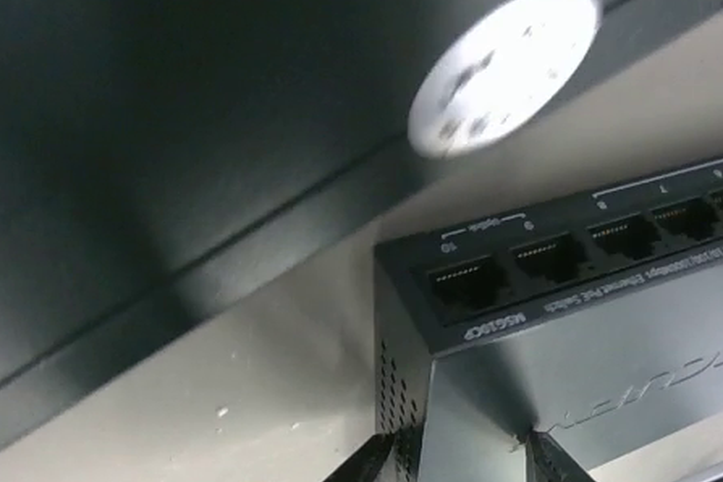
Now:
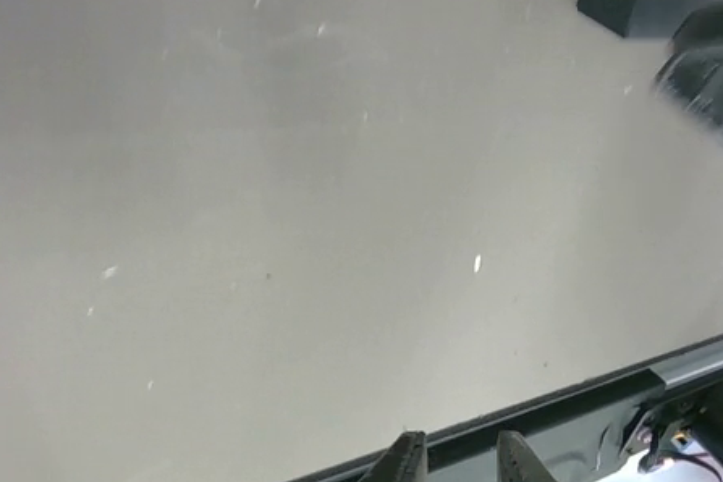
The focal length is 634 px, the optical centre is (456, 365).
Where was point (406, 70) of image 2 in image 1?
hidden
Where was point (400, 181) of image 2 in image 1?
hidden
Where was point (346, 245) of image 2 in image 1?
out of view
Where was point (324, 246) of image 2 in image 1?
out of view
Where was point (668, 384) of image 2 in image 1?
out of view
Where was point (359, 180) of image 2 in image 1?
out of view
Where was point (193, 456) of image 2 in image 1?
out of view
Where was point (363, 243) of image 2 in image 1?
out of view
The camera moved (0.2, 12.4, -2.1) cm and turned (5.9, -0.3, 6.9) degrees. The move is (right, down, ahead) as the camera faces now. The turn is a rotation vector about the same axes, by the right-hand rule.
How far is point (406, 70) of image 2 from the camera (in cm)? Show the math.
In image 1: hidden, so can't triangulate
Depth ≈ 19.0 cm
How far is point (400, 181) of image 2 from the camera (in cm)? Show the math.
In image 1: hidden, so can't triangulate
Depth ≈ 21.9 cm
